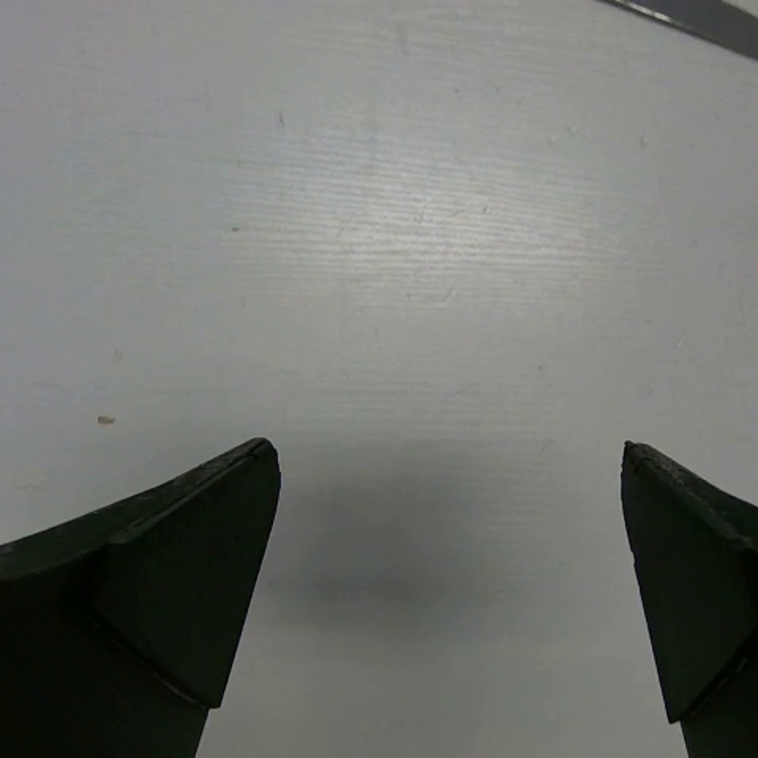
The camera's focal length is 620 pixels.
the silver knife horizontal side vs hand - right
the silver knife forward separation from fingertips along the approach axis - 9.0 inches
